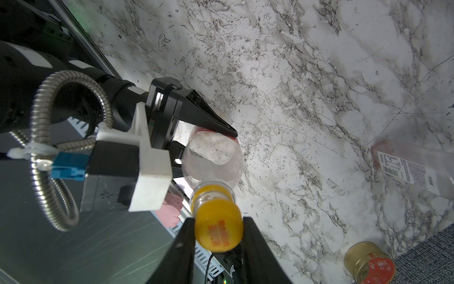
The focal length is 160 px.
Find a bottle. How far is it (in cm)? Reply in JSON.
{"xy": [402, 164], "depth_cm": 29.5}
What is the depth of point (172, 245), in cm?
7.3
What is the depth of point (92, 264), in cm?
37.8
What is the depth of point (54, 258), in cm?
37.1
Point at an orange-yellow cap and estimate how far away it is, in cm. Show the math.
Position in the image: (218, 228)
Edge pixels: (194, 225), (243, 225)
Size in the image = 243 − 194 = 49 px
Real size ≈ 2.6 cm
Depth = focal length × real size / size in the image = 160 × 2.6 / 49 = 8.5 cm
